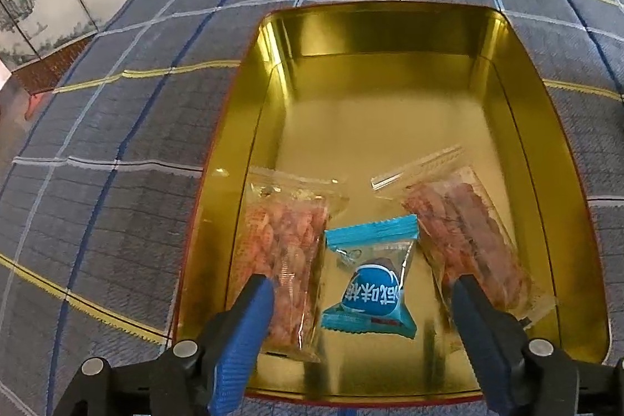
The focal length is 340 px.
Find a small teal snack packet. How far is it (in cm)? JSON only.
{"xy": [378, 252], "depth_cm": 15.2}
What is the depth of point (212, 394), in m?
0.06
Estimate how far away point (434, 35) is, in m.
0.24
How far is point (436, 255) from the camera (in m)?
0.15
